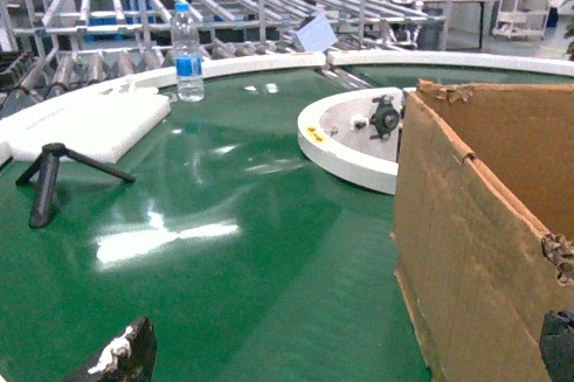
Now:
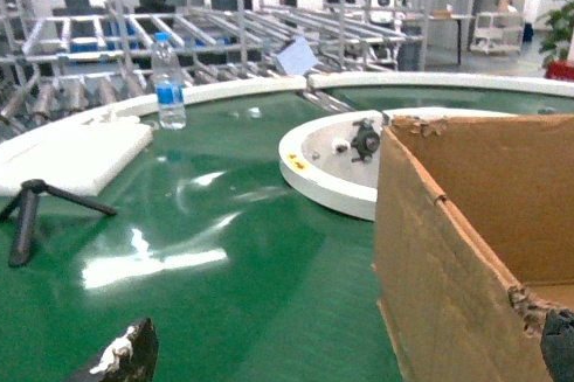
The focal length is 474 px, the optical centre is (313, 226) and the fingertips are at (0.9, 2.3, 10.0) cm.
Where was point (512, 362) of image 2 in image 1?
[542, 313]
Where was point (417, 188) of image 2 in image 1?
[444, 149]
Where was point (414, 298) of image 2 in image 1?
[435, 262]
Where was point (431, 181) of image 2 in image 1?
[459, 141]
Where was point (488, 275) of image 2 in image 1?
[520, 227]
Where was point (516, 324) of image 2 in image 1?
[548, 273]
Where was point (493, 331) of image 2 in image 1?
[523, 284]
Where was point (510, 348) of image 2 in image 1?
[540, 299]
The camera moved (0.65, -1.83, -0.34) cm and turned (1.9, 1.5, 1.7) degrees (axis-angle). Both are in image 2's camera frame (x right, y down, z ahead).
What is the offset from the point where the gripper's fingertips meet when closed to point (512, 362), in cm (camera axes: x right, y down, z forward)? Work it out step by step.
Match in image 1: (542, 313)
Lens distortion: small
Without the rotation = (542, 313) rotated by (-1.9, -1.5, -1.7) degrees = (531, 322)
Parallax in y = 322 - 362 = -40 px
Pixels from centre = 322 - 226 = 96 px
Depth = (focal length * move down - pixels from centre * move ahead) / parallax = (474 * (-1.83) - 96 * (-0.34)) / (-40) = (-867.42 - (-32.64)) / (-40) = -834.78 / (-40) = 20.9 cm
Right of the camera = (x - centre x) * depth / focal length = (512 - 313) * 20.9 / 474 = 8.8 cm
Down from the camera = (y - centre y) * depth / focal length = (362 - 226) * 20.9 / 474 = 6.0 cm
From the fingertips = (right, down, depth) - fingertips = (8.8, 6.0, 20.9) - (0.9, 2.3, 10.0) = (7.9, 3.7, 10.9) cm
Is that point where the fingertips would close? no
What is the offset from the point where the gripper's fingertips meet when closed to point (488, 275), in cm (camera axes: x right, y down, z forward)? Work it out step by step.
Match in image 1: (520, 227)
Lens distortion: small
Without the rotation = (520, 227) rotated by (-1.9, -1.5, -1.7) degrees = (506, 237)
Parallax in y = 237 - 275 = -38 px
Pixels from centre = 237 - 226 = 11 px
Depth = (focal length * move down - pixels from centre * move ahead) / parallax = (474 * (-1.83) - 11 * (-0.34)) / (-38) = (-867.42 - (-3.74)) / (-38) = -863.68 / (-38) = 22.7 cm
Right of the camera = (x - centre x) * depth / focal length = (488 - 313) * 22.7 / 474 = 8.4 cm
Down from the camera = (y - centre y) * depth / focal length = (275 - 226) * 22.7 / 474 = 2.3 cm
From the fingertips = (right, down, depth) - fingertips = (8.4, 2.3, 22.7) - (0.9, 2.3, 10.0) = (7.5, 0.0, 12.7) cm
Is that point where the fingertips would close? no
